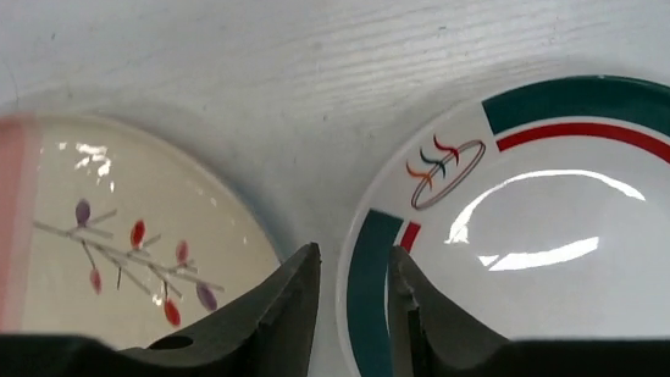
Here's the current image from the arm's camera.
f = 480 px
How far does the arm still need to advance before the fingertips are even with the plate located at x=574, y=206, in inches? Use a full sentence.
Projected onto the approach axis, the distance from the fingertips to the plate located at x=574, y=206 comes to 2 in.

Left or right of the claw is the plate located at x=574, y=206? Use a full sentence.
To grasp the plate located at x=574, y=206, the jaws have to slide right.

